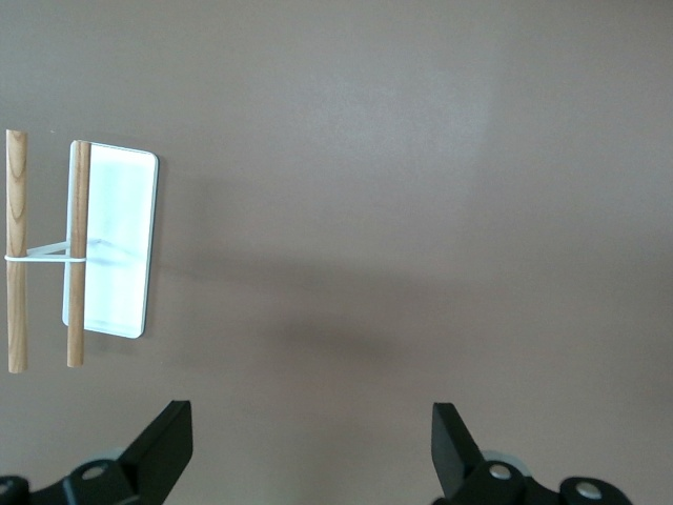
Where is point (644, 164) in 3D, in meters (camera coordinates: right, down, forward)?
(0.352, -0.107, 0.467)

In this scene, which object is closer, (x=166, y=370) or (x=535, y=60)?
(x=535, y=60)

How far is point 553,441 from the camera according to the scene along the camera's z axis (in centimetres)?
53.4

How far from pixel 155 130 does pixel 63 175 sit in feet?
0.434

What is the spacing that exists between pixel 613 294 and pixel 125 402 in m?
0.651

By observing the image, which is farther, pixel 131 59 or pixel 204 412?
pixel 204 412

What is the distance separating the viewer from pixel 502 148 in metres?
0.472

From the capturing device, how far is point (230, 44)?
0.467m

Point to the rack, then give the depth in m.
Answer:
(110, 246), 0.510 m

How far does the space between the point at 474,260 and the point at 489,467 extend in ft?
1.355

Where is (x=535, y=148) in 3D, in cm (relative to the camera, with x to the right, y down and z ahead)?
(22.7, -12.6, 47.0)

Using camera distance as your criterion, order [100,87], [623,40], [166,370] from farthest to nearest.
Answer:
[166,370]
[100,87]
[623,40]

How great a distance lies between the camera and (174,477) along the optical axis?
0.136 metres

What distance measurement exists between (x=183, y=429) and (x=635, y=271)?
1.775ft

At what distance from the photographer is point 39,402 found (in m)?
0.563

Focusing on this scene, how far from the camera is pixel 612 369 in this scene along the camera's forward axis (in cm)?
51.3

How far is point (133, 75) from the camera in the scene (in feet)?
1.569

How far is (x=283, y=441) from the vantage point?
1.818 feet
